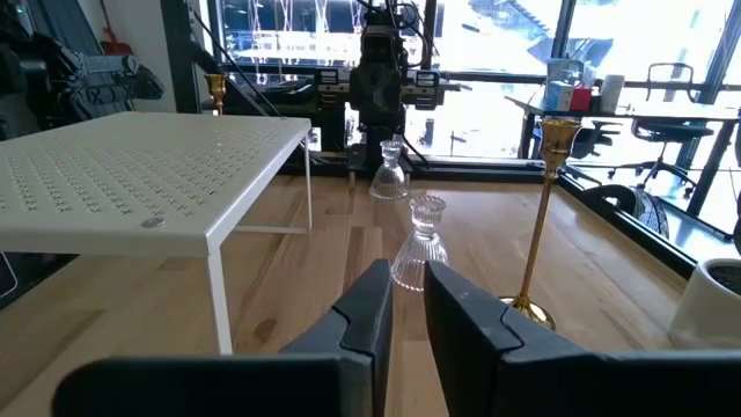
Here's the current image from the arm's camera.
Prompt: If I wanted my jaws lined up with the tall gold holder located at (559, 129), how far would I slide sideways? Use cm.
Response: Right by 12.6 centimeters

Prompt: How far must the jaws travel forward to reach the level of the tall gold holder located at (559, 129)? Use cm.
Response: 18.9 centimeters

